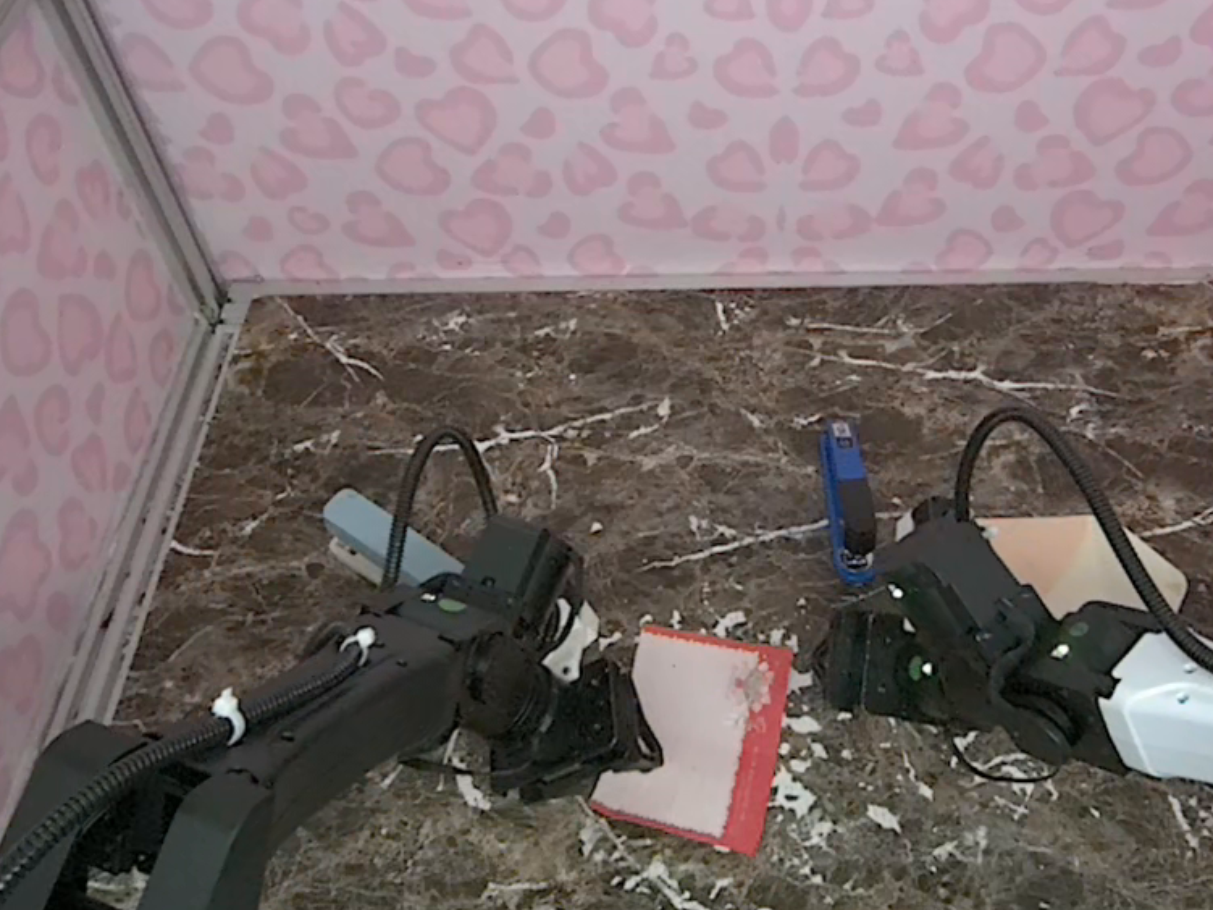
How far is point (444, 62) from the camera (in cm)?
107.4
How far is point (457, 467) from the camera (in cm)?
108.7
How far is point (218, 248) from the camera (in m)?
1.242
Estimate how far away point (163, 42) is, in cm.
105.8
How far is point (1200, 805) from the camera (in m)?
0.891
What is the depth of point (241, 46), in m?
1.064
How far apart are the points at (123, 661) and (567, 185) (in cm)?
57.3
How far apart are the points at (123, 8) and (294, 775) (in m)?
0.772
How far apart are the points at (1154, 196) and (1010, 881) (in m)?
0.676
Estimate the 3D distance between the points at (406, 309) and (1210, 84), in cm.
79.8
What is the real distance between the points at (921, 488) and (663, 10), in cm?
47.2
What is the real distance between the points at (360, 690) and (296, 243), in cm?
77.0
